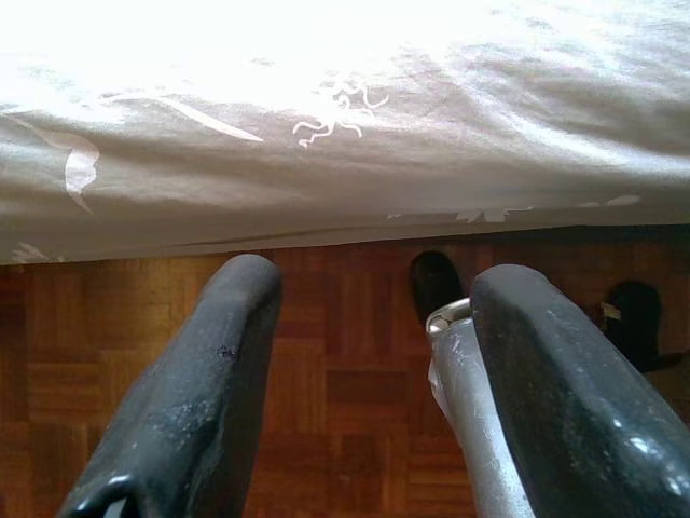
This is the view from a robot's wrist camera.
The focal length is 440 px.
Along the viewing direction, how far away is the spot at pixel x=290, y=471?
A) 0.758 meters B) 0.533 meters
A
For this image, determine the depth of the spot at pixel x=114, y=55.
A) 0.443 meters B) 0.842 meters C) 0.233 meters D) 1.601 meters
C
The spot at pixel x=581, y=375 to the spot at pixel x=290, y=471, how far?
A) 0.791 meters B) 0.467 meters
A
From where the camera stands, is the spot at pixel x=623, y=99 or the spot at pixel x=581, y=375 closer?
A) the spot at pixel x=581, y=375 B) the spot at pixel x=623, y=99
A
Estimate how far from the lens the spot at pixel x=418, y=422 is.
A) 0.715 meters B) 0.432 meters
A
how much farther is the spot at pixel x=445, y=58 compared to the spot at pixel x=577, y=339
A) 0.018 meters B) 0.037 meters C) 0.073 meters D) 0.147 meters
D
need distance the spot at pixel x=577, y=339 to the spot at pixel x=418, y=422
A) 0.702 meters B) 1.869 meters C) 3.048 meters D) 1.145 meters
A
